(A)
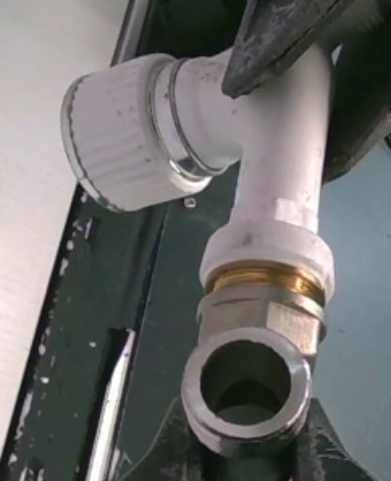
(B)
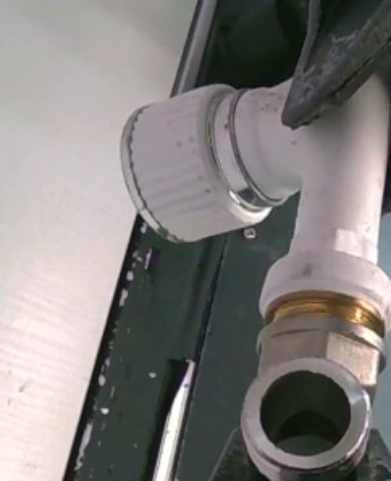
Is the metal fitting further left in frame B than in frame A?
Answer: no
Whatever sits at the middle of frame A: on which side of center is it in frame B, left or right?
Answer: right
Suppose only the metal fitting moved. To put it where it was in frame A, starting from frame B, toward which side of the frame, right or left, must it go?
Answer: left
